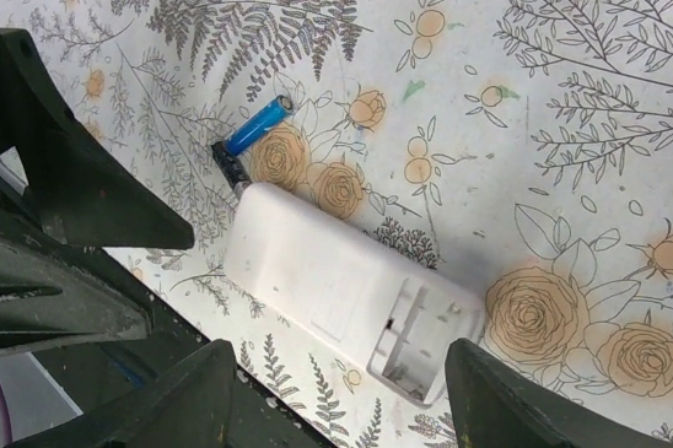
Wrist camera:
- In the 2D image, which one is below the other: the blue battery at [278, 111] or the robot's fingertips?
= the robot's fingertips
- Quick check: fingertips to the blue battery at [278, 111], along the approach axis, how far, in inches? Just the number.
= 5.9
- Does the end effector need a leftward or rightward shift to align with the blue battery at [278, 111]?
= left
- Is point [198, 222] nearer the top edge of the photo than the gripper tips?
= yes
